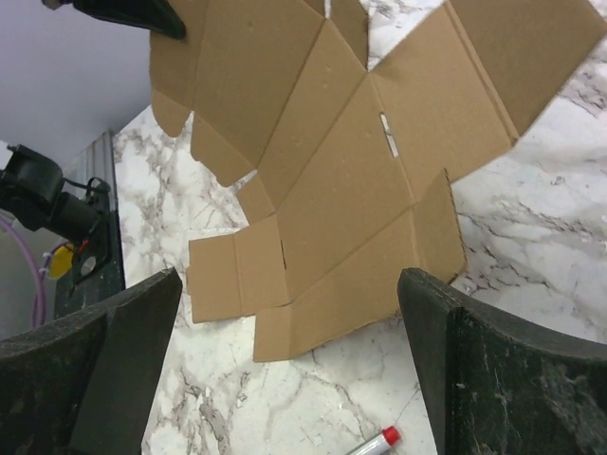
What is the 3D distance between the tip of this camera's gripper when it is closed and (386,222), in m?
0.09

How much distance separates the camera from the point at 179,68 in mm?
340

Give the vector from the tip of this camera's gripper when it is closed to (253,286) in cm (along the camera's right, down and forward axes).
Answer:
(-4.3, 3.7, 21.1)

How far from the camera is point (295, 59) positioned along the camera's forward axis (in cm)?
27.3

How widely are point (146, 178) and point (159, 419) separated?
14.81 inches

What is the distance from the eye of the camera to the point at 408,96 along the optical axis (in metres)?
0.19

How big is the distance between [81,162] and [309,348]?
718mm

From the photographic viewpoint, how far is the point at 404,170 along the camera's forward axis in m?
0.20

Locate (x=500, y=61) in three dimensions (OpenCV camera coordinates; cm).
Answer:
(7.6, -6.6, 14.4)

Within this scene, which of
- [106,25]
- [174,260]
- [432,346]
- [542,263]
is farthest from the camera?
[106,25]

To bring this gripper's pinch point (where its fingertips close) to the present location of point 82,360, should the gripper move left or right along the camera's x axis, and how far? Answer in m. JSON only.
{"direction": "left", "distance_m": 0.043}

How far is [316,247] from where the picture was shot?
29.3cm

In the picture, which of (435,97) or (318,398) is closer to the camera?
(435,97)

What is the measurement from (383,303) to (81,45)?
0.75 m

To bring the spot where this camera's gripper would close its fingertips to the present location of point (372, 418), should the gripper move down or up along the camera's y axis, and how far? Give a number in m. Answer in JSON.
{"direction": "down", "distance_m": 0.111}

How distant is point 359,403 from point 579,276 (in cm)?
16.7

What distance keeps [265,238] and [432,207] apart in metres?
0.23

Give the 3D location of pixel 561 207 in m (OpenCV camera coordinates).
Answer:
(0.181, -0.016, 0.260)

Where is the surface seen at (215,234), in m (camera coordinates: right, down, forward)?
(-0.104, 0.006, 0.435)

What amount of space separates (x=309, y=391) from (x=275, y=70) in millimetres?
250

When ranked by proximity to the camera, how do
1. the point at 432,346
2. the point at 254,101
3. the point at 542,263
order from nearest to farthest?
the point at 432,346 → the point at 542,263 → the point at 254,101

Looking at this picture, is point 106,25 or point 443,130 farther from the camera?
point 106,25

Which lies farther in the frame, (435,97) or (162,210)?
(162,210)

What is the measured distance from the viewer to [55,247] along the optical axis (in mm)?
619

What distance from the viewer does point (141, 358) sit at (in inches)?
4.42

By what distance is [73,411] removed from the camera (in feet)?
0.26

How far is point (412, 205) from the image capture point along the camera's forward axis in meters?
0.19
